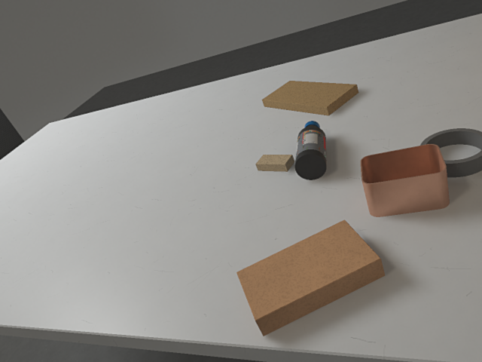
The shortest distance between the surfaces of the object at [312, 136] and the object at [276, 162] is 0.5 inches.
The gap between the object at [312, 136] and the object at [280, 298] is 5.8 inches.
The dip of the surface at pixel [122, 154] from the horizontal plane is 0°.
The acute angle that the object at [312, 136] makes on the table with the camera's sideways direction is 80°.
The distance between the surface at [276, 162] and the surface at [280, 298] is 12.5 inches.
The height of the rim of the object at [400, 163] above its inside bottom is 2.2 inches.
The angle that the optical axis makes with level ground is 30°.
